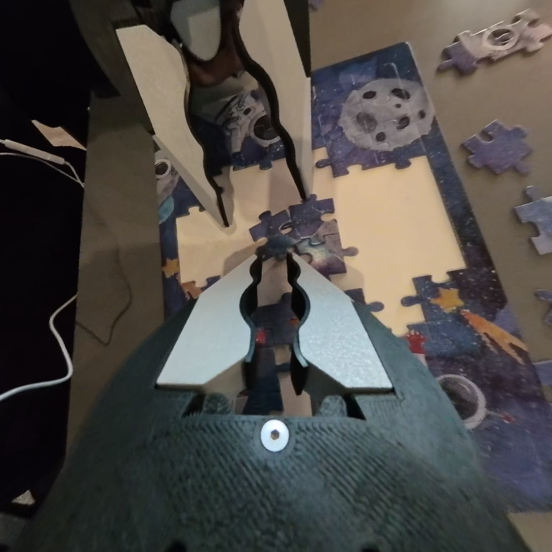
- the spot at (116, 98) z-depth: 22.0 centimeters.
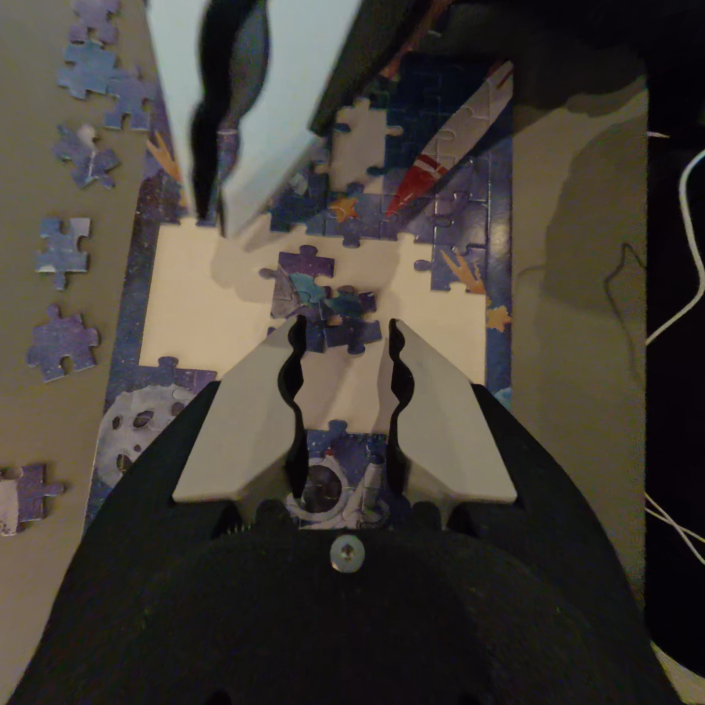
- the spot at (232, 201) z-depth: 12.3 centimeters.
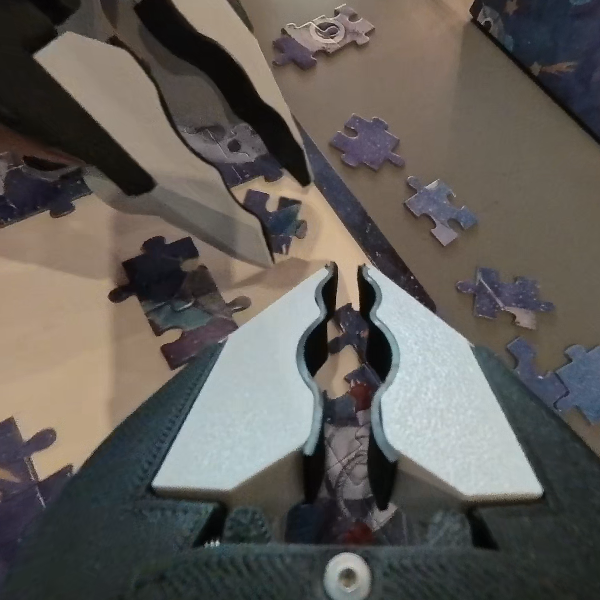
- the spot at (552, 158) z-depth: 21.9 centimeters.
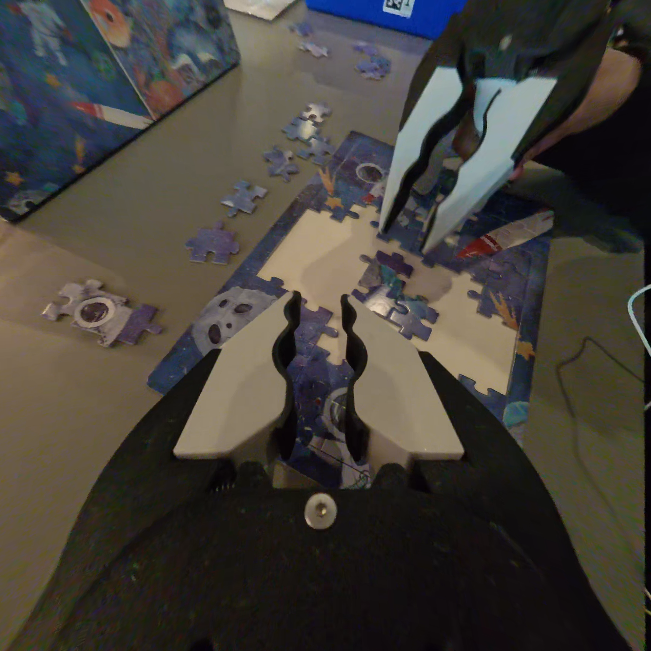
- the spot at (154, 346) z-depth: 16.9 centimeters.
